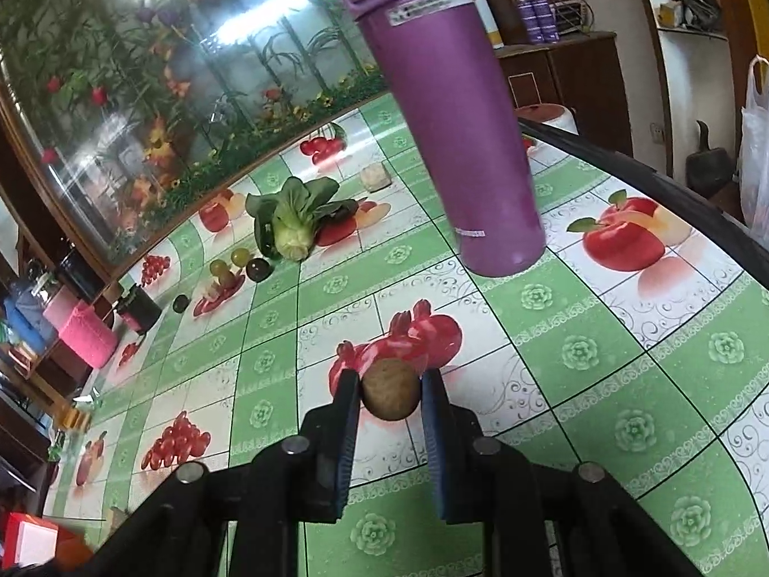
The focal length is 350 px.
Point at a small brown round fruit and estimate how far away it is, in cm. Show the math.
Pixel: (389, 386)
Endpoints: (386, 358), (395, 420)
Span in pixels = sqrt((395 - 386)**2 + (420 - 358)**2) = 63 px
Actual span ~ 2.1 cm
Depth = focal length * actual span / span in pixels = 350 * 2.1 / 63 = 11.7 cm
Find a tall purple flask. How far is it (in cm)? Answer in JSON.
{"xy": [433, 49], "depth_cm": 13.1}
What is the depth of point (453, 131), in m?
0.162
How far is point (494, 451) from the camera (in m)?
0.072
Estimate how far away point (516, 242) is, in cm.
20.1
